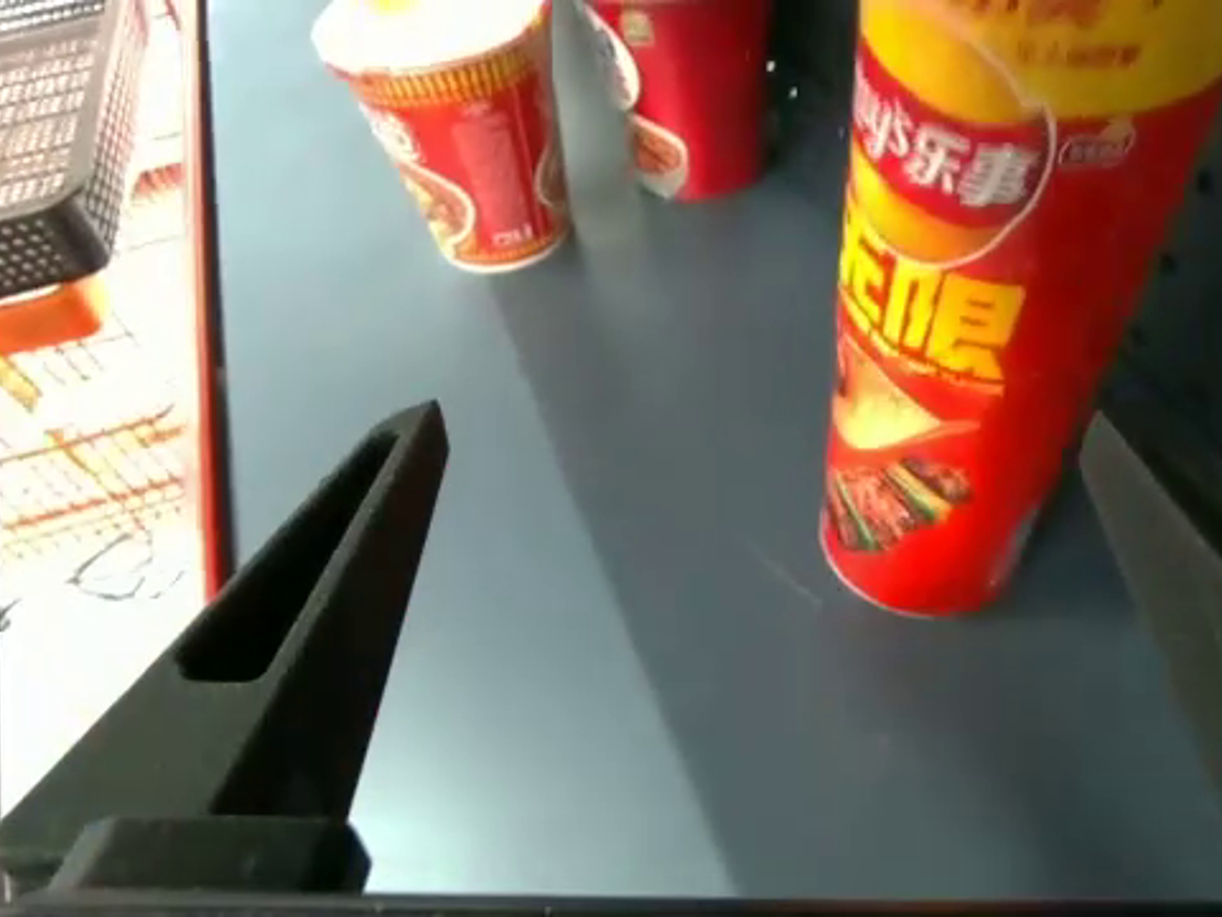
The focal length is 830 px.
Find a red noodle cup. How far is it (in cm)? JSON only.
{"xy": [678, 47], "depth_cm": 32.4}
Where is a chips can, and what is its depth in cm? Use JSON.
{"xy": [1034, 103], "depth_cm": 12.3}
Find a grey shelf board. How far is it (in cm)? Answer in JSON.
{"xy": [673, 727], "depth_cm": 24.1}
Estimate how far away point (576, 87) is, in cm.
46.1
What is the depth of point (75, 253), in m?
0.591
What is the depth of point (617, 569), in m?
0.277
